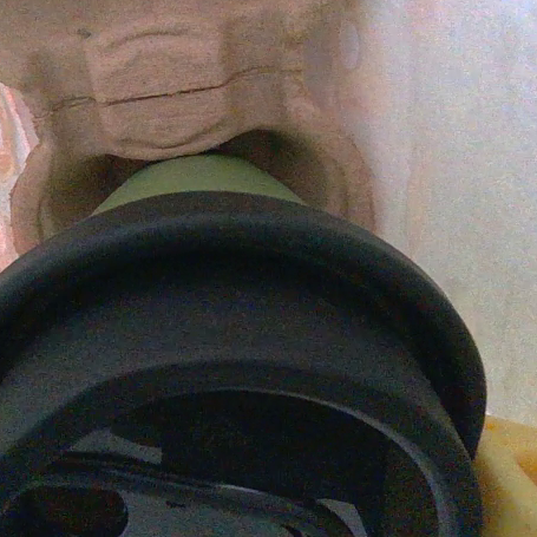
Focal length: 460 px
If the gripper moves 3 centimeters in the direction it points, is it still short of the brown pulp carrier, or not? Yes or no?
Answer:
yes
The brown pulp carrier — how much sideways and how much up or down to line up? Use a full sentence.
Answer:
Lining the jaws up with the brown pulp carrier requires a translation of 1.1 centimeters to the left and 6.2 centimeters up.
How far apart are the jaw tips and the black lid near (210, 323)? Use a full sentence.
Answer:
From the fingertips, the distance to the black lid comes to 4.9 centimeters.
